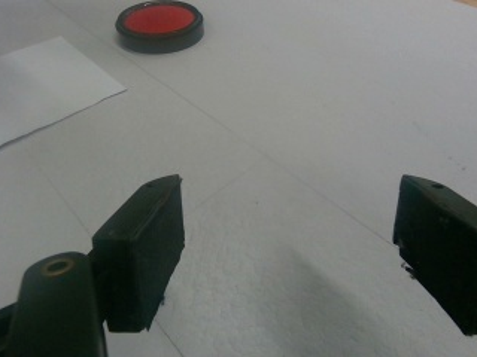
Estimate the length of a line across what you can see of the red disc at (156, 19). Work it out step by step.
Actual size ≈ 5.6 cm
Opposite edges: (125, 19), (194, 19)
Size in pixels = 194 - 125 = 69 px
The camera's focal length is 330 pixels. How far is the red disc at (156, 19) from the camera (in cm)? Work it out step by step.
Depth = focal length × actual size / size in pixels = 330 × 5.6 / 69 = 26.8 cm
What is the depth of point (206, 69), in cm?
23.5
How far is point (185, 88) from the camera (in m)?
0.219
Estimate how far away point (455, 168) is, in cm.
17.6
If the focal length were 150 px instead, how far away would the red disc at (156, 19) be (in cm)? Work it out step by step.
Depth = focal length × actual size / size in pixels = 150 × 5.6 / 69 = 12.2 cm
